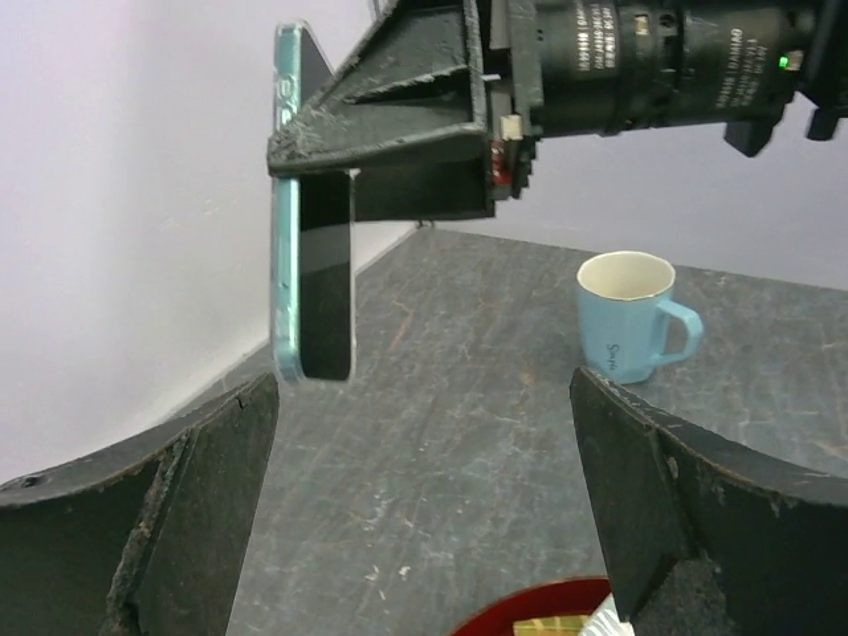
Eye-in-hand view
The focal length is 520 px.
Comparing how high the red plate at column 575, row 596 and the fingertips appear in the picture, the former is lower.
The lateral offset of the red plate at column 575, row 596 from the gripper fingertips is 95 millimeters to the right.
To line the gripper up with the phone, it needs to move 44 millimeters to the left.
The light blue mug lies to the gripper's right.
